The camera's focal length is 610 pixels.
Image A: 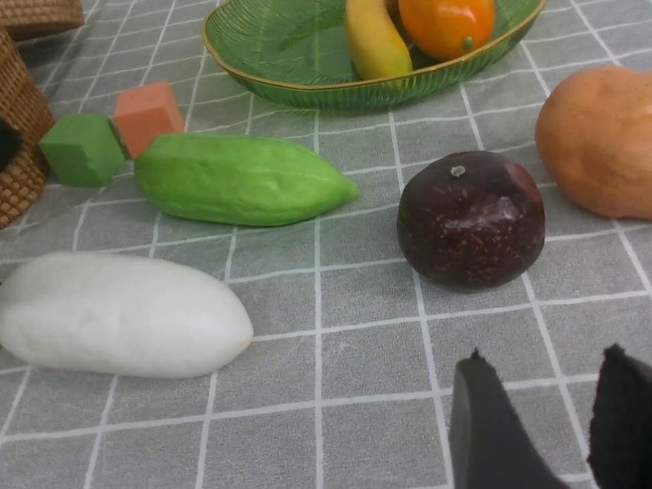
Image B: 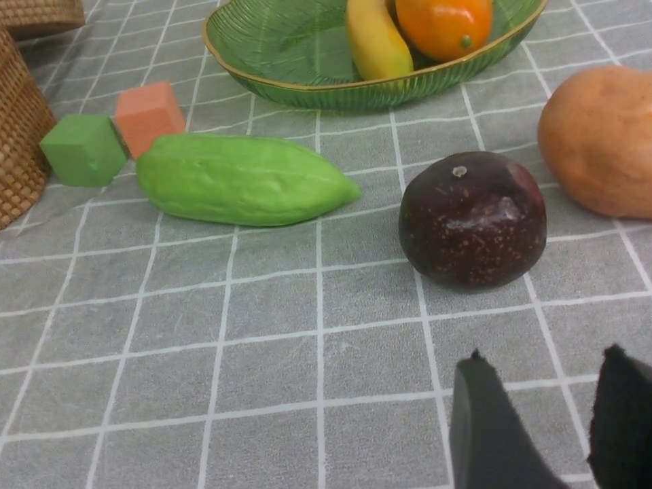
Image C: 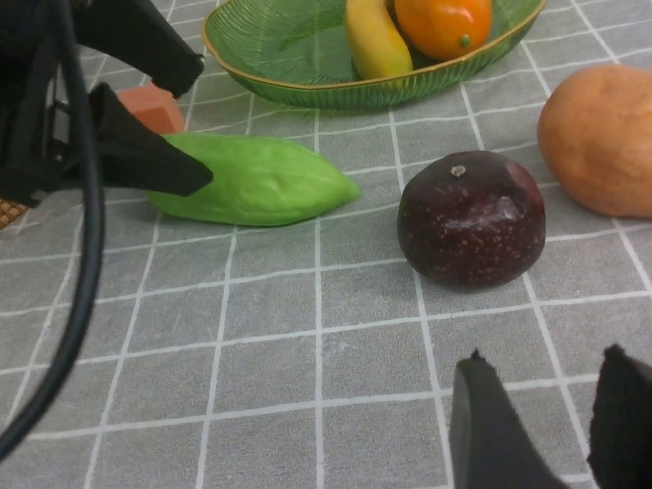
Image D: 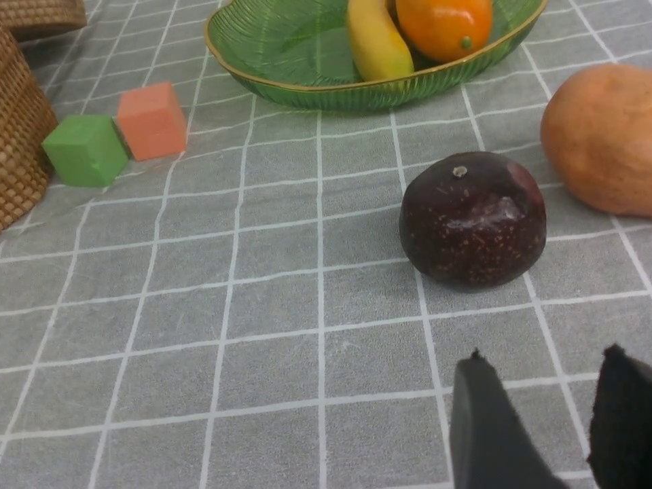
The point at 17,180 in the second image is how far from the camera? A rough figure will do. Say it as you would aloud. forty centimetres
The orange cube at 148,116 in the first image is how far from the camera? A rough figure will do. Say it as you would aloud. forty centimetres
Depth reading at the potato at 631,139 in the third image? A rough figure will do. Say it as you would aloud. twenty-seven centimetres
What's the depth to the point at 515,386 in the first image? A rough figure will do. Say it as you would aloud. twenty-four centimetres
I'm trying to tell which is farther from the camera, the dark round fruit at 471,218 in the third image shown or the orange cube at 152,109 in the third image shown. the orange cube
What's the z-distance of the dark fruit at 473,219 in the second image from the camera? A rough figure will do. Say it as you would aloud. twenty-six centimetres
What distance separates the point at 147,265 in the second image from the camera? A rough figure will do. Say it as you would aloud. thirty-four centimetres
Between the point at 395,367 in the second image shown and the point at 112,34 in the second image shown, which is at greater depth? the point at 112,34 in the second image shown
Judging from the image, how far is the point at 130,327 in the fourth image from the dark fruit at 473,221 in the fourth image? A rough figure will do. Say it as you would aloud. eighteen centimetres
